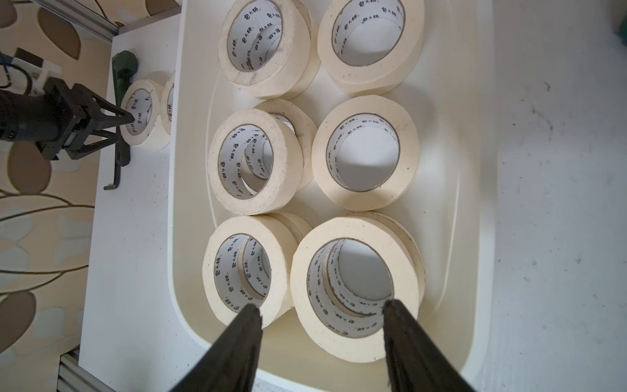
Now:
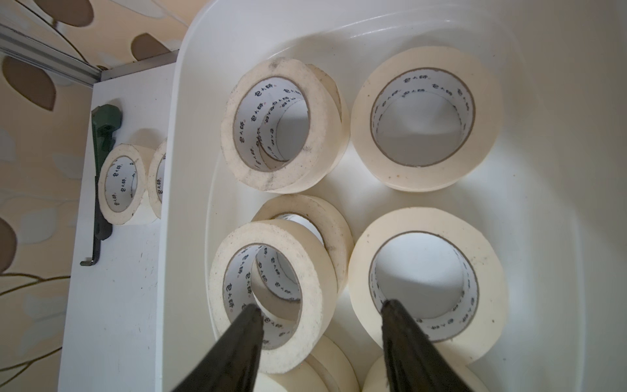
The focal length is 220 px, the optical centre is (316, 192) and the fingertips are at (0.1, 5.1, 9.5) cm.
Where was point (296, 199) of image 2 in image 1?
[275, 102]
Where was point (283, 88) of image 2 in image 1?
[266, 12]
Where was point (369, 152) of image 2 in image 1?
[330, 60]
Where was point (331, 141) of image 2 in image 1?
[299, 46]
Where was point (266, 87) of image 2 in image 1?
[253, 11]
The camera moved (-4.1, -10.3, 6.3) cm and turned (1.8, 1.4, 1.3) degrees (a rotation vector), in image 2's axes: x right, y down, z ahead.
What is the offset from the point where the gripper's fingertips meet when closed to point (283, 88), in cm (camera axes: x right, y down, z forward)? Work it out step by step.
Same point in image 1: (266, 12)
Lens distortion: small, but non-square pixels can throw off triangulation
Depth by eye ≈ 21.2 cm
Right of the camera ≈ -3.2 cm
Down from the camera ≈ -9.3 cm
From the fingertips = (right, down, depth) − fingertips = (-3.2, -9.3, 21.2) − (0.1, 5.1, 9.5) = (-3.3, -14.4, 11.7) cm
Between the fingers? no
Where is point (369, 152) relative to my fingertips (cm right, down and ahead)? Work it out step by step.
Same point in image 1: (330, 60)
Lens distortion: small, but non-square pixels can throw off triangulation
Depth by eye ≈ 19.9 cm
Right of the camera ≈ 4.8 cm
Down from the camera ≈ -3.4 cm
From the fingertips = (right, down, depth) − fingertips = (4.8, -3.4, 19.9) − (0.1, 5.1, 9.5) = (4.7, -8.5, 10.4) cm
Between the fingers? no
